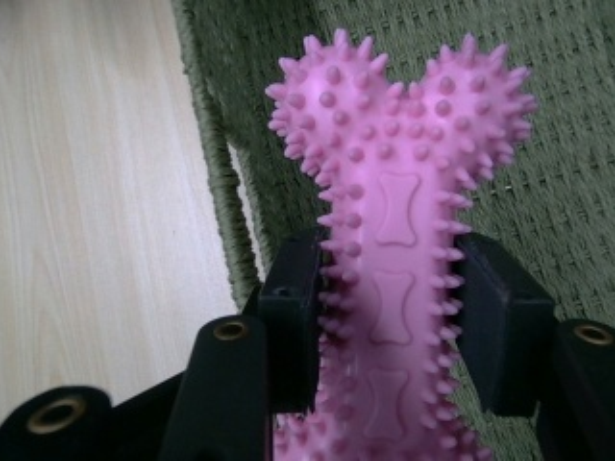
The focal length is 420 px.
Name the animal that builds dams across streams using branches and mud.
The beaver

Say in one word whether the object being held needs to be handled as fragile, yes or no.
No

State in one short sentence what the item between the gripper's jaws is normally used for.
It is normally used as a toy for a dog to chew on.

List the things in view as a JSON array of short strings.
["pink spiky bone-shaped toy", "black gripper jaws", "green woven basket", "pale wood surface"]

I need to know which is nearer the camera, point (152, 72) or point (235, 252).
point (235, 252)

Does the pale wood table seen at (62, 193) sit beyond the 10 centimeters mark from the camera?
yes

